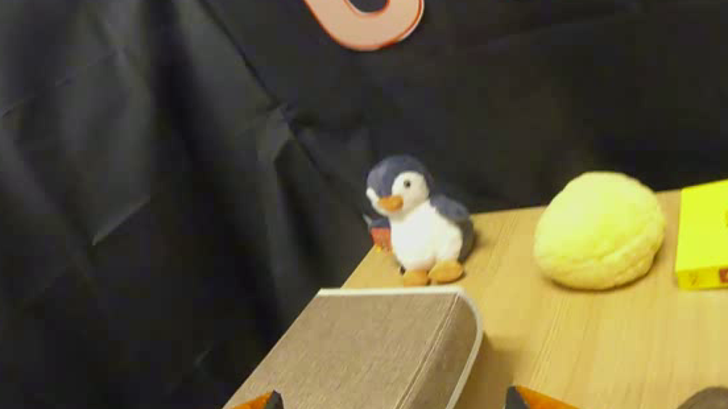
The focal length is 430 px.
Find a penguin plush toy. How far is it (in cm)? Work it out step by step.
Position in the image: (431, 231)
Opposite edges: (387, 232), (459, 204)
Size in pixels = √((459 − 387)² + (232 − 204)²) = 77 px
True size ≈ 12.3 cm
Depth = focal length × true size ÷ size in pixels = 430 × 12.3 ÷ 77 = 68.7 cm
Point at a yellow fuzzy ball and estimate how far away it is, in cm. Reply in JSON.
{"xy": [602, 220], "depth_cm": 46.0}
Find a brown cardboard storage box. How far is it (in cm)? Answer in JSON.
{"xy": [367, 363], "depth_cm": 34.3}
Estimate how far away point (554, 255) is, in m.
0.49
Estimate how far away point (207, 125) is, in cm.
93.9
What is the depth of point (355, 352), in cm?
36.2
